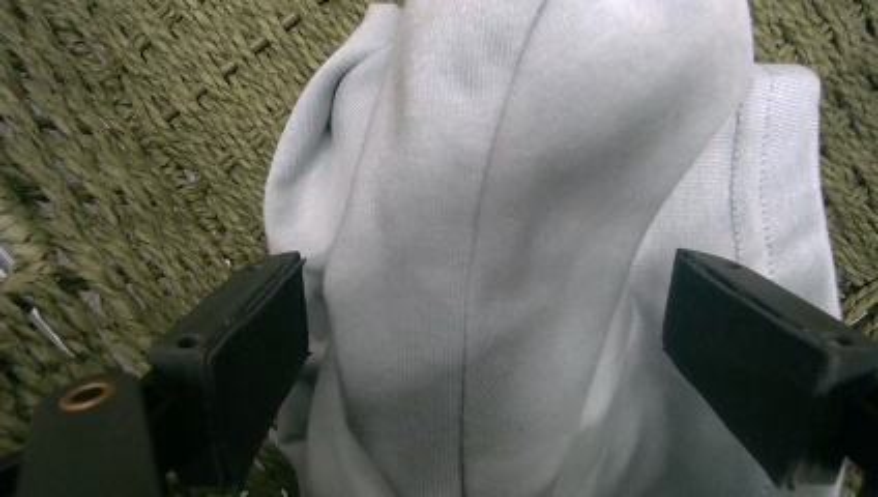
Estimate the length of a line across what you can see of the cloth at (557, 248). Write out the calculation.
True size ≈ 11.9 cm
Edge pixels: (270, 248), (829, 248)
Size in pixels = 829 − 270 = 559 px
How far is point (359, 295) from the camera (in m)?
0.078
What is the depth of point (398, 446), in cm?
8.2
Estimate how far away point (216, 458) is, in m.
0.062
